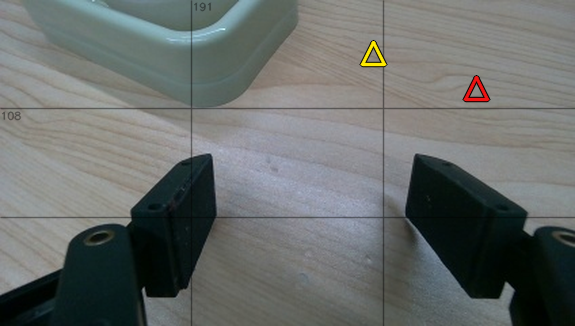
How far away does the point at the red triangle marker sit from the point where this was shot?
135 mm
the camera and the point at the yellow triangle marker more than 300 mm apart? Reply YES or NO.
NO
